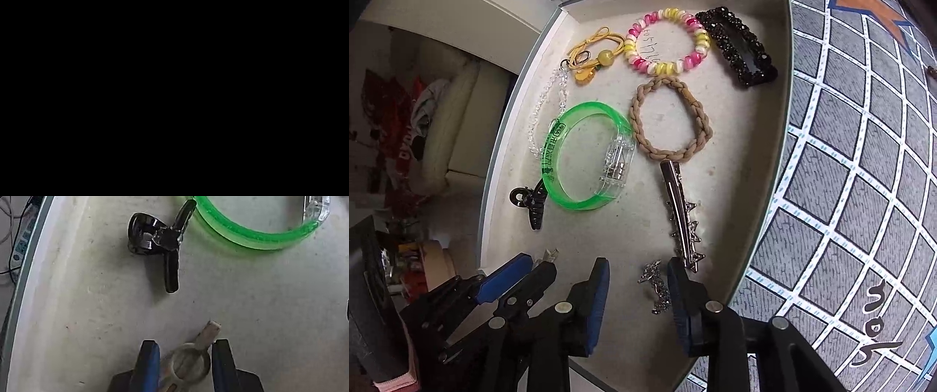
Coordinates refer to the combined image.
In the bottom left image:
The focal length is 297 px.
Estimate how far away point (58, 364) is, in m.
0.138
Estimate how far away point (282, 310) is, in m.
0.139
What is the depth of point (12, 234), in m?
0.745
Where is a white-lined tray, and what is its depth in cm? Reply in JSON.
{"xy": [48, 214], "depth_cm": 12.1}
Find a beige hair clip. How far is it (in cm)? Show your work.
Position in the image: (185, 367)
Edge pixels: (165, 356), (202, 381)
Size in pixels = sqrt((202 - 165)**2 + (381 - 356)**2) = 45 px
Actual size ~ 2.1 cm
Depth = focal length * actual size / size in pixels = 297 * 2.1 / 45 = 13.9 cm
